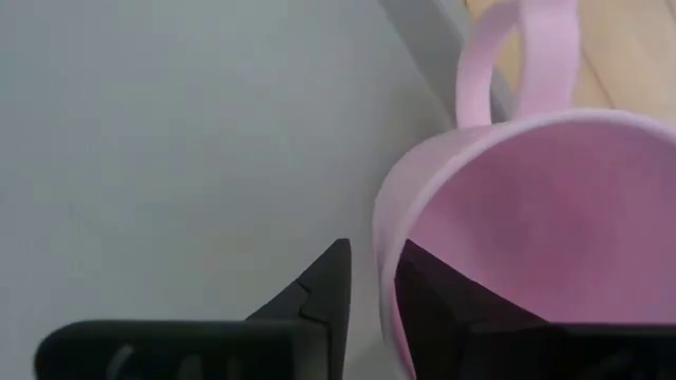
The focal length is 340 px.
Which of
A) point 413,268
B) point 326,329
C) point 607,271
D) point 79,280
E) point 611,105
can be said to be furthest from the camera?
point 611,105

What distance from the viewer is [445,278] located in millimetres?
77

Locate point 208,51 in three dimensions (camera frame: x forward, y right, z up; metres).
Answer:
(0.147, -0.056, 0.060)

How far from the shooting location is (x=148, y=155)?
0.146 metres

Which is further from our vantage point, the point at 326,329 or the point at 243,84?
the point at 243,84

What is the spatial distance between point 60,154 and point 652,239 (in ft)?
0.721

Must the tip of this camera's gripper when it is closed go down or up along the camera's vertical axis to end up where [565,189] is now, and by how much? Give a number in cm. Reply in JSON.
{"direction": "up", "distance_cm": 1.9}

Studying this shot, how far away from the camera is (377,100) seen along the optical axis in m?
0.164

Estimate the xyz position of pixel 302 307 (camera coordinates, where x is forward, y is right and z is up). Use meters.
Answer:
(0.062, -0.007, -0.021)

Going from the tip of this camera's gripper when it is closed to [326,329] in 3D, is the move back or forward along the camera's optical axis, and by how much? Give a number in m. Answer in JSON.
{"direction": "back", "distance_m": 0.053}

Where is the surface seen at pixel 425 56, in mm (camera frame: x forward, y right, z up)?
(166, 42, 65)

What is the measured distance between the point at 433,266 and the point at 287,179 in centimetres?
9.2

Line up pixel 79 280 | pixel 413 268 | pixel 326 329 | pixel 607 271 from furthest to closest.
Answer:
pixel 79 280 → pixel 607 271 → pixel 413 268 → pixel 326 329

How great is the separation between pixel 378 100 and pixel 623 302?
0.123 metres

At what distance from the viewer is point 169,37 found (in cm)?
14.3

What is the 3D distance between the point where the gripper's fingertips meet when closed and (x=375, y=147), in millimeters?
70

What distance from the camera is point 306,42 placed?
0.509ft

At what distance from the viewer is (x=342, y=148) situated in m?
0.163

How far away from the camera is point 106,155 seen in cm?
14.2

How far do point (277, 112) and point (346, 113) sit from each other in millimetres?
32

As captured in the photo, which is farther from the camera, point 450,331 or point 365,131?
point 365,131

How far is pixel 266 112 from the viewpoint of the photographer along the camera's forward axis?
154mm

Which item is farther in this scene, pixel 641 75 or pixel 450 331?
pixel 641 75

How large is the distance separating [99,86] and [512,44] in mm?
198

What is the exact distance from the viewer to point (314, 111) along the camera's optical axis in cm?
15.9

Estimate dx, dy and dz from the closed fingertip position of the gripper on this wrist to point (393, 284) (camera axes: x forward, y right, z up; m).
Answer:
(-0.018, 0.004, -0.006)
